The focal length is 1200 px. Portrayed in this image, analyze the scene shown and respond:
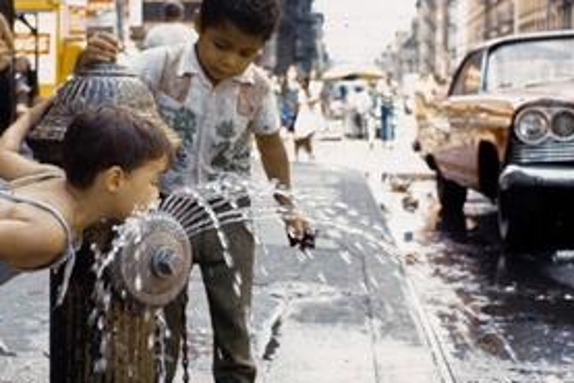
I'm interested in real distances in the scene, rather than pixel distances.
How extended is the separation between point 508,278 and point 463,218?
3.69 m

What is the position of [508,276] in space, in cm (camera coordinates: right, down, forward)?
(132, 51, 735)

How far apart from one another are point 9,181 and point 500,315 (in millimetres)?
3496

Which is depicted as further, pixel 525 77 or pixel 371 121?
pixel 371 121

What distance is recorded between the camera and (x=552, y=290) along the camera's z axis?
22.2 feet

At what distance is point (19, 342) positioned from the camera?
4391 millimetres

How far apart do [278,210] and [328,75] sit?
4610 cm

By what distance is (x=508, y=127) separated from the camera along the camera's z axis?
318 inches

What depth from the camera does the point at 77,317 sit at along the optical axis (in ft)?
10.2

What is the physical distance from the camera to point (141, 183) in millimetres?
2779

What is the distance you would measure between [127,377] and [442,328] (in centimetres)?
276

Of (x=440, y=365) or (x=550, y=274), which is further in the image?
(x=550, y=274)

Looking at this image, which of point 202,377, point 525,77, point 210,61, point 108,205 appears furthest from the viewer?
point 525,77

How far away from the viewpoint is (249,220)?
11.4 ft

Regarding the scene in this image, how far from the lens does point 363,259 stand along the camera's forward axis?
23.5 feet

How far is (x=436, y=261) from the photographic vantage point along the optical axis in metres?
8.00

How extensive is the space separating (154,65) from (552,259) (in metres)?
5.02

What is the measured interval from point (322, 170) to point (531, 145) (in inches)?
258

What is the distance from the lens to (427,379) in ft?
13.7

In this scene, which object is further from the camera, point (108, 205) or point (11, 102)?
point (11, 102)

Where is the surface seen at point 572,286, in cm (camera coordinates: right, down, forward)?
(159, 54, 692)

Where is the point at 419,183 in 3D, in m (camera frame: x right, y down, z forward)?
(1.69, -0.11, 15.63)

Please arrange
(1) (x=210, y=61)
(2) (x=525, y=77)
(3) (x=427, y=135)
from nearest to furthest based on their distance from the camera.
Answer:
(1) (x=210, y=61), (2) (x=525, y=77), (3) (x=427, y=135)
